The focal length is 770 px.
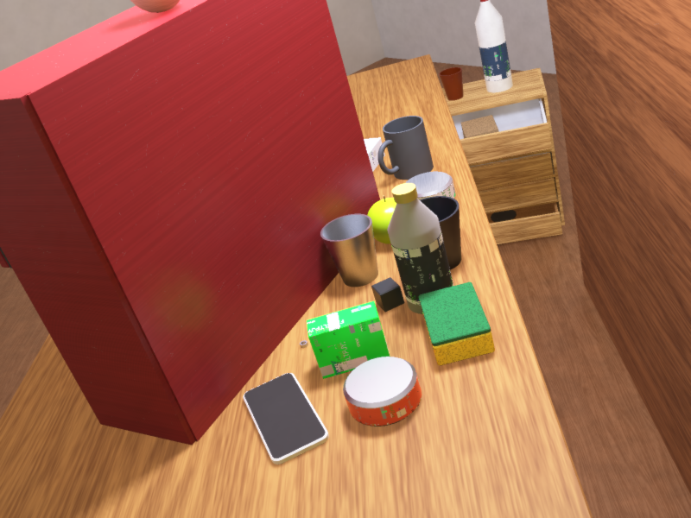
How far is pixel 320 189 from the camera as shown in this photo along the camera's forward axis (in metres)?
1.097

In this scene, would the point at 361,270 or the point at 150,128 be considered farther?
the point at 361,270

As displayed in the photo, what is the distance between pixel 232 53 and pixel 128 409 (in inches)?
17.66

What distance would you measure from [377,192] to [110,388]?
0.532 metres

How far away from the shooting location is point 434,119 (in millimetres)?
1580

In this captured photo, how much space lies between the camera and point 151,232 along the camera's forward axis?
82.5cm

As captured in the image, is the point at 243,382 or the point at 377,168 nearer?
the point at 243,382

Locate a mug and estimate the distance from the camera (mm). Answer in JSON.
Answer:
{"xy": [406, 148], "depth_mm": 1332}

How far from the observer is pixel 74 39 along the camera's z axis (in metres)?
0.896

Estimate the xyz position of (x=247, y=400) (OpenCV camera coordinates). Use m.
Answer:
(-0.119, 0.172, 0.930)

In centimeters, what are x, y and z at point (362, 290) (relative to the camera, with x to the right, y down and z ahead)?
(2.4, 4.5, 109.0)

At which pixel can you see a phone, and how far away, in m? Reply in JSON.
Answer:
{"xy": [285, 418], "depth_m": 0.883}

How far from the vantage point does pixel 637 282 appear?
5.450 ft

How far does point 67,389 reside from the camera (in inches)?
42.18

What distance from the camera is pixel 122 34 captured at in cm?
83.9

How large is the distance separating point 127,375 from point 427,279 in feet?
1.249

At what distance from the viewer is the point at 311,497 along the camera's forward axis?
30.66 inches

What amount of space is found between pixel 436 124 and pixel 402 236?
66.4 centimetres

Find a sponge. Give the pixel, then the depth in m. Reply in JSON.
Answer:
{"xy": [456, 324], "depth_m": 0.903}

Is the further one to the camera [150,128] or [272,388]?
[272,388]

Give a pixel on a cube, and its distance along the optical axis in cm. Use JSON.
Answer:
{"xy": [388, 294], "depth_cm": 101.7}
